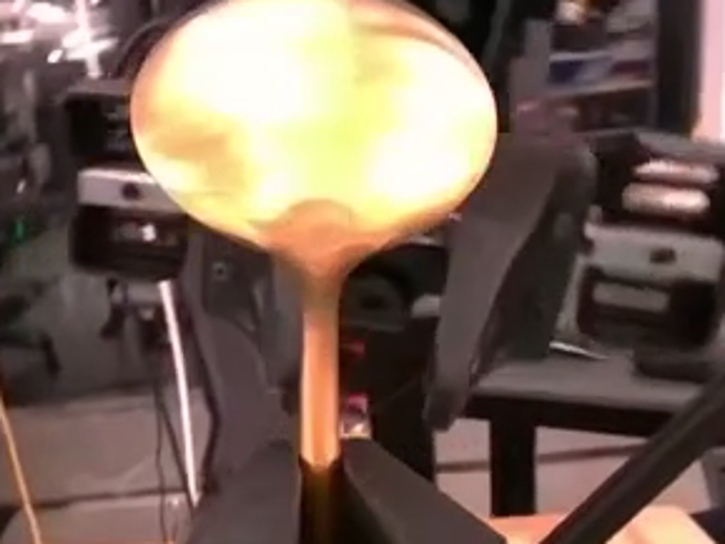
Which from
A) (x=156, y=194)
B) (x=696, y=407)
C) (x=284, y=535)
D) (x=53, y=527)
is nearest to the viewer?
(x=284, y=535)

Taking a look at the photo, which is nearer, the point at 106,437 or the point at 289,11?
the point at 289,11

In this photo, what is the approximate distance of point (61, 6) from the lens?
3142mm

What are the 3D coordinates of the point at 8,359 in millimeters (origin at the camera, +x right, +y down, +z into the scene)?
(-1566, 385, 3394)

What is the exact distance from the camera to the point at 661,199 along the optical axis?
0.792 ft

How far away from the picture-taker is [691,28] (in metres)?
3.24

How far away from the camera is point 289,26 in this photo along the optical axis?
0.09 meters

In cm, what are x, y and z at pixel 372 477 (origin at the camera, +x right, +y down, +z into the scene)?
(0.1, 2.3, 9.1)

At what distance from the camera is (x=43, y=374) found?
11.176 feet

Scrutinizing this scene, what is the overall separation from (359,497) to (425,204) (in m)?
0.03

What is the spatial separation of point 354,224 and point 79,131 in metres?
0.17

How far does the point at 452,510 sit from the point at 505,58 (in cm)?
16.7

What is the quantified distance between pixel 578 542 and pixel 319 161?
0.49m

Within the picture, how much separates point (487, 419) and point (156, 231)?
713mm

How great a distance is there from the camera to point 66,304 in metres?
3.39

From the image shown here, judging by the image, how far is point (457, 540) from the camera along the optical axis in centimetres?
7.6

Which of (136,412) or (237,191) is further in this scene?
(136,412)

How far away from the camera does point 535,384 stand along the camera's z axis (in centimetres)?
85.7

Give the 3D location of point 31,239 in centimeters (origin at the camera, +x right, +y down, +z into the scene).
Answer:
(-140.1, -14.2, 328.7)

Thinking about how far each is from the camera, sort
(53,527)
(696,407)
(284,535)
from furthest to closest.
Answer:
1. (53,527)
2. (696,407)
3. (284,535)

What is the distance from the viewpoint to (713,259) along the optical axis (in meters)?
0.24

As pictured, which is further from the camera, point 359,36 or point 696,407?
point 696,407

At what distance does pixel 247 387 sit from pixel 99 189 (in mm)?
311
